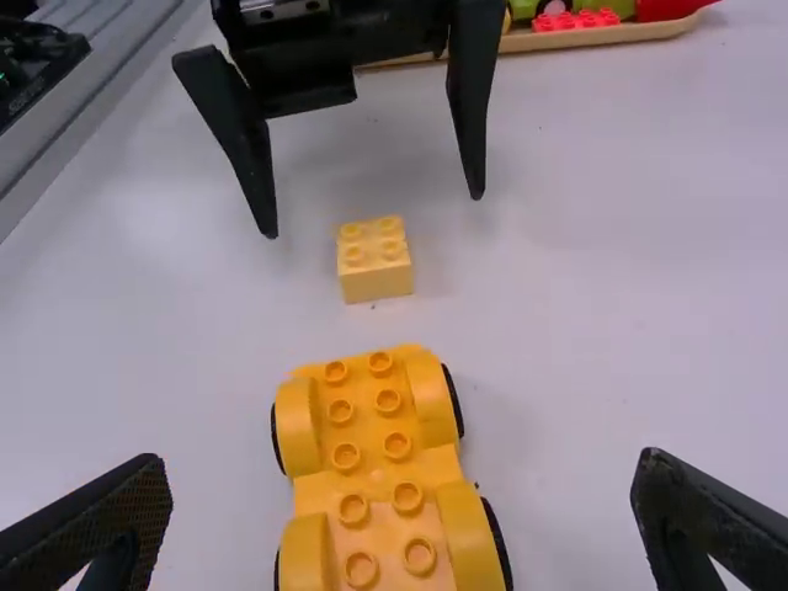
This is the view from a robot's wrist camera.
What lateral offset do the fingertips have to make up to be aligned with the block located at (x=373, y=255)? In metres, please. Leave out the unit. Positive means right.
-0.011
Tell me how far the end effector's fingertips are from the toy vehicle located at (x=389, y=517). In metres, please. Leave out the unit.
0.049
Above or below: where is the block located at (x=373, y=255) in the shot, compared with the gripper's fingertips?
above
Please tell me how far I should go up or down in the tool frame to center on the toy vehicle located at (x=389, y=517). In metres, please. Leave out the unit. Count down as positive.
0.042
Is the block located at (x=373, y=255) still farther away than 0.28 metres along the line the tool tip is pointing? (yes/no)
no
